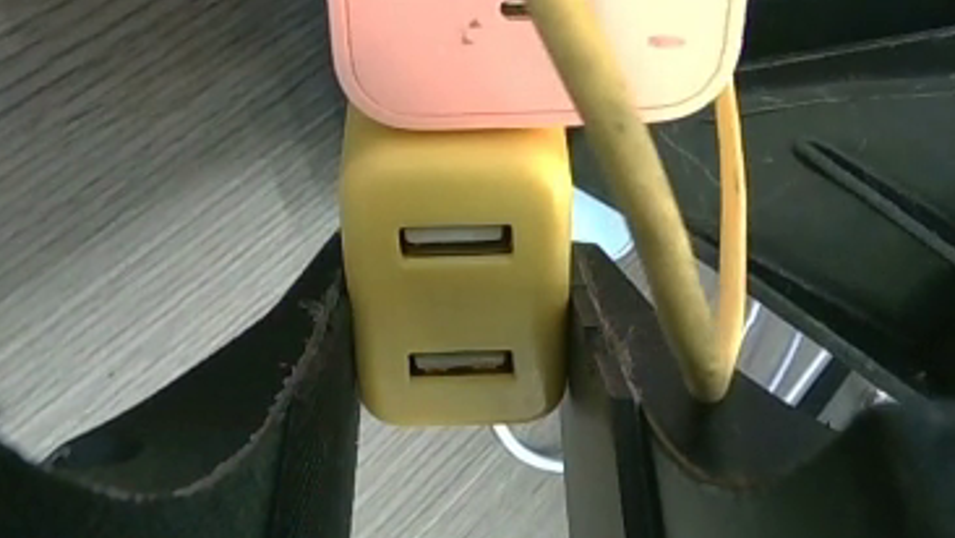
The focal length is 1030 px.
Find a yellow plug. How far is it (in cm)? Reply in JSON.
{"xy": [452, 215], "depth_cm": 11.2}
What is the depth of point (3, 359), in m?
0.14
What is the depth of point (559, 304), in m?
0.12
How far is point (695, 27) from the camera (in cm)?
10.6
